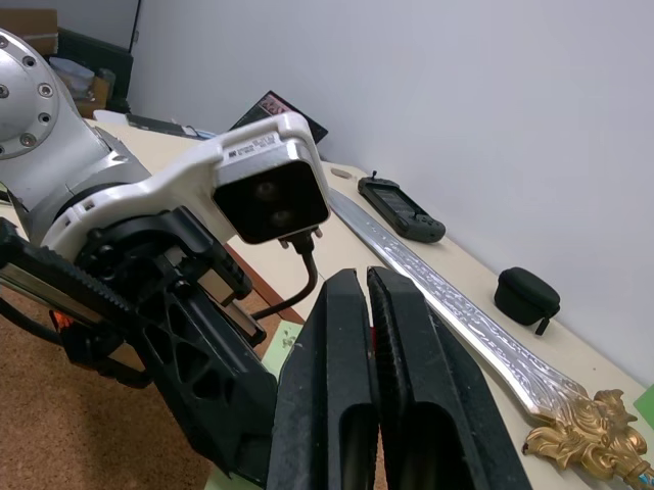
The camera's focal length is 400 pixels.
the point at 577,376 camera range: 49.6 centimeters.
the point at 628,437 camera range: 35.1 centimeters.
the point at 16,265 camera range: 10.5 centimeters.
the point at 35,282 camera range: 10.9 centimeters.
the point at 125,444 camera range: 20.6 centimeters.
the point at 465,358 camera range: 6.9 centimeters.
